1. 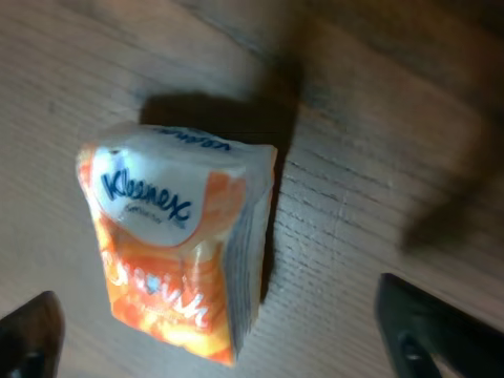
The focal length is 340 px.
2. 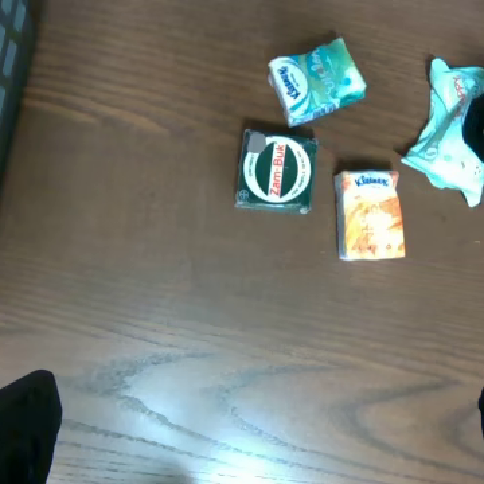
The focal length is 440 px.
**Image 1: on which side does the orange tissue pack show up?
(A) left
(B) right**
(A)

